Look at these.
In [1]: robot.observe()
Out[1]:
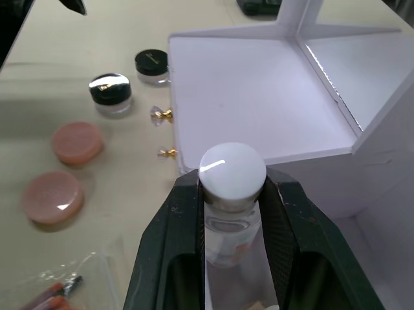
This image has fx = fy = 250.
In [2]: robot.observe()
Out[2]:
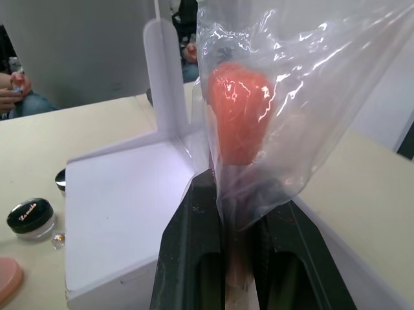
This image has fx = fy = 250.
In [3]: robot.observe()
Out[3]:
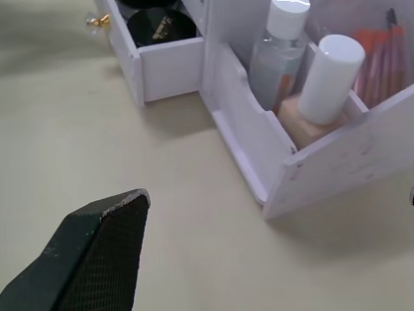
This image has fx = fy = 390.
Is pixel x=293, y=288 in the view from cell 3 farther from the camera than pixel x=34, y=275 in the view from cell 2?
no
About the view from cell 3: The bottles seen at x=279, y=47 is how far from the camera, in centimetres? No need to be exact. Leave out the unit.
23
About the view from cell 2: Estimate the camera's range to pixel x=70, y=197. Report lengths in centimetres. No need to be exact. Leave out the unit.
23
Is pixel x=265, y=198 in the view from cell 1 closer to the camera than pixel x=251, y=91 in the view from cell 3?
yes
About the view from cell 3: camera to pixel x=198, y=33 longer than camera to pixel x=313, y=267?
yes
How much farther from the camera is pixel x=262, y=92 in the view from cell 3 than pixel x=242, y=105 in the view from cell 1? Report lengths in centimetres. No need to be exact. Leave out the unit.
6
